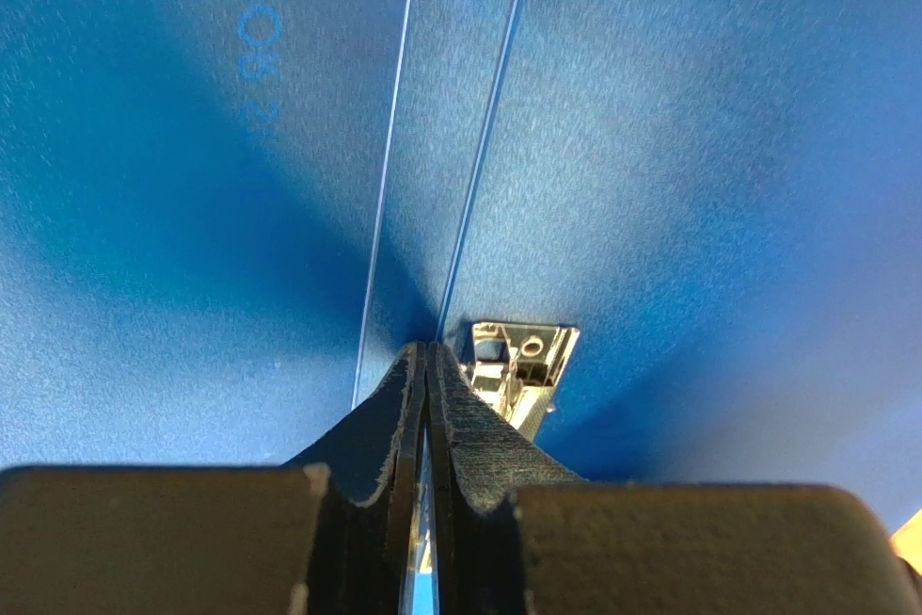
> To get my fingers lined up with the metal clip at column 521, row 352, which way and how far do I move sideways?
Estimate: 25 mm right.
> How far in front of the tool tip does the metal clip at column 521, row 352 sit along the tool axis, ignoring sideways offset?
6 mm or so.
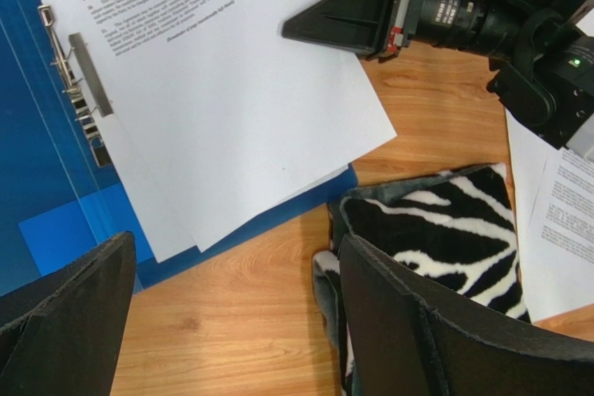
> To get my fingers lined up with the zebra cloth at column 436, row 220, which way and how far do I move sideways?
Estimate: 196 mm right.
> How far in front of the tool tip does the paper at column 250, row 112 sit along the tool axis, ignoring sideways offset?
249 mm or so.
